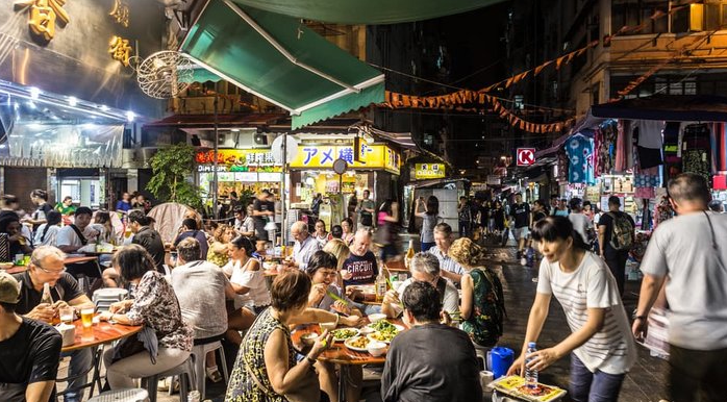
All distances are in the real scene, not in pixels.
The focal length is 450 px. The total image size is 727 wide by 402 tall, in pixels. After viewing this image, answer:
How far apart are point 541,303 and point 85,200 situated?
1926cm

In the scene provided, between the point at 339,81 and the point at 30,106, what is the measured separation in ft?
25.3

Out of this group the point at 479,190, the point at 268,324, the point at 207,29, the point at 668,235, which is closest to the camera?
the point at 268,324

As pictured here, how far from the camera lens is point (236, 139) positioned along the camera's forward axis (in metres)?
19.5

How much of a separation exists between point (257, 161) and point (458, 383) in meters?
17.4

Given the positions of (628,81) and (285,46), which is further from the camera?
(628,81)

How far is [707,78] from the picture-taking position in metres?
19.3

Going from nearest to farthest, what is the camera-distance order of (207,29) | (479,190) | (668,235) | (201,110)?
1. (668,235)
2. (207,29)
3. (201,110)
4. (479,190)

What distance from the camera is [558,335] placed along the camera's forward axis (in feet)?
26.6

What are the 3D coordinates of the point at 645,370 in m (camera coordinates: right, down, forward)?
(4.01, 2.41, 6.38)

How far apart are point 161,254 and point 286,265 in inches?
81.2

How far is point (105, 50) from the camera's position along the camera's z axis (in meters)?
9.81

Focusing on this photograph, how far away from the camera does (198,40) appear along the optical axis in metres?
5.22

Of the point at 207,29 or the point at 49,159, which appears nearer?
the point at 207,29

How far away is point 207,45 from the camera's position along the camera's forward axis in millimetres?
5349

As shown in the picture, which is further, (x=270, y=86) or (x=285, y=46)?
(x=270, y=86)

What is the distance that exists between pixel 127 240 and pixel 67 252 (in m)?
1.26

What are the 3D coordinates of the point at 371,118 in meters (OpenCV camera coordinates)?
(0.39, -4.12, 22.75)

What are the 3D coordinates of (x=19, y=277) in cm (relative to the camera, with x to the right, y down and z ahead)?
(-387, 86, 510)

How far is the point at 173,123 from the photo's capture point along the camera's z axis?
686 inches

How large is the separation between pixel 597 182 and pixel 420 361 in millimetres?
12861

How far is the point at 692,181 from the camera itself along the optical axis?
3.71m

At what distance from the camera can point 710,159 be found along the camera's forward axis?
879 cm
